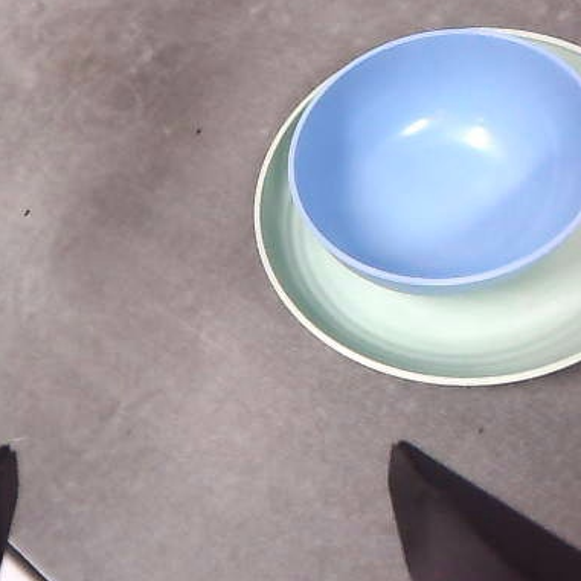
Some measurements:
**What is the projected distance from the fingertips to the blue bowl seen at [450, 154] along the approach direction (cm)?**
approximately 27.6 cm

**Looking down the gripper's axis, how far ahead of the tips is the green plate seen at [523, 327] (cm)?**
approximately 19.4 cm

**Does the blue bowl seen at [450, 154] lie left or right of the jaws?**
right

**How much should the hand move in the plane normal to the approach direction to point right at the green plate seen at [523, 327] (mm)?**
150 mm right and 57 mm down

